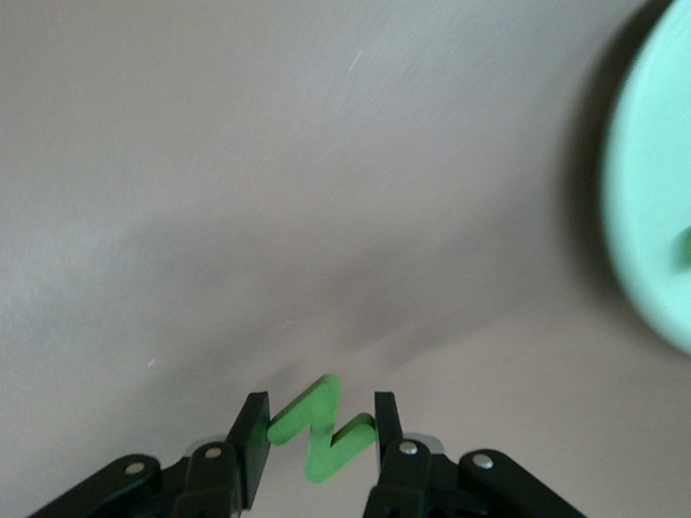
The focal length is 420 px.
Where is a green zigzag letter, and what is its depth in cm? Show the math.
Pixel: (322, 425)
Edges: (294, 399), (348, 461)
Span in the image = √((348 − 294)² + (461 − 399)²) = 82 px
Physical span ≈ 3.0 cm
Distance = focal length × physical span ÷ span in the image = 420 × 3.0 ÷ 82 = 15.4 cm
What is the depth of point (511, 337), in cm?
20.9
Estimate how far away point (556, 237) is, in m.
0.199
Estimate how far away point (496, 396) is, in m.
0.216
